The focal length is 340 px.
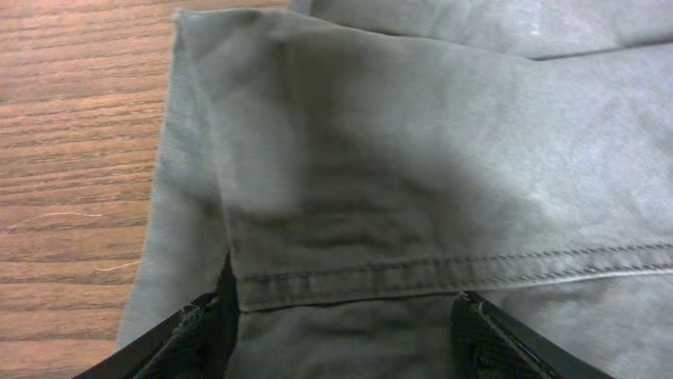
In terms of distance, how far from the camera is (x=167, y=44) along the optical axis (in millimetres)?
150

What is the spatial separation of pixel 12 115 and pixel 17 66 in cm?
2.3

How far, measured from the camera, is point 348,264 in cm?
12.9

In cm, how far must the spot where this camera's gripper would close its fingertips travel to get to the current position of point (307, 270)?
3.6

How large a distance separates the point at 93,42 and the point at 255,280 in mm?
129

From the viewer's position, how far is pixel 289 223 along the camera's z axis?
13.3cm

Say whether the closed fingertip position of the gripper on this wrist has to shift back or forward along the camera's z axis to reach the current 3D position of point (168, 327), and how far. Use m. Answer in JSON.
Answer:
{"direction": "back", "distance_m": 0.024}

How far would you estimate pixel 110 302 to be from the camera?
12.5 centimetres

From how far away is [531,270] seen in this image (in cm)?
12.6

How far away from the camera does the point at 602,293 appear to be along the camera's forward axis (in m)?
0.123

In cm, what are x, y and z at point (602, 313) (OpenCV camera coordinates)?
(9.4, 4.4, 12.1)

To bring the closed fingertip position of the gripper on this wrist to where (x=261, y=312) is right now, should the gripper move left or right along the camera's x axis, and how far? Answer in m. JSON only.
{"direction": "left", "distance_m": 0.028}

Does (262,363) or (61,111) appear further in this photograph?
(61,111)

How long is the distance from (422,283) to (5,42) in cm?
20.7

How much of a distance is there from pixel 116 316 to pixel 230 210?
56 mm

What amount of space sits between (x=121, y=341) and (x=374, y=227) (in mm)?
100

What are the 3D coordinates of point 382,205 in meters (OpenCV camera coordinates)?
(0.016, 0.006, 0.132)

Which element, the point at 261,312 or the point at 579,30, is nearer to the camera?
the point at 261,312

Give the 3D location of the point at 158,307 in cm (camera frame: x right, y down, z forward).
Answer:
(-6.7, 4.3, 12.5)

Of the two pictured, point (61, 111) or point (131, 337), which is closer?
point (131, 337)

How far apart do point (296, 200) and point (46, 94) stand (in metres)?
0.118

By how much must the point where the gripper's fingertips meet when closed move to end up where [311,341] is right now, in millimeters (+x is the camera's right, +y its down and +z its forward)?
(-9, 20, 27)

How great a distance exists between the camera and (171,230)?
0.135 m

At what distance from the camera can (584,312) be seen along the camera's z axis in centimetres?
12.2

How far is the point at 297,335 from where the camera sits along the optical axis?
12.2 centimetres
